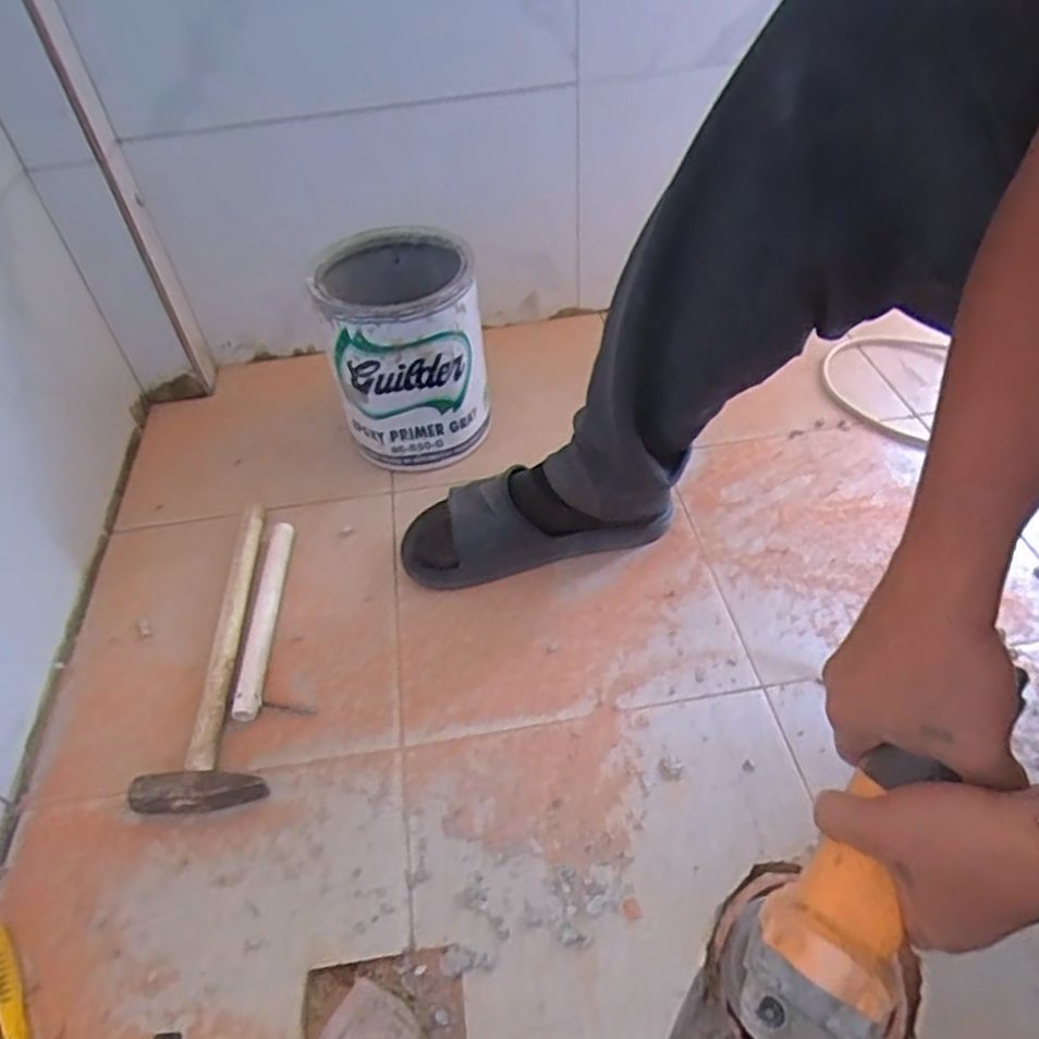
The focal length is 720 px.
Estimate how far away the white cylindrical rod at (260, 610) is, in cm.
65.7
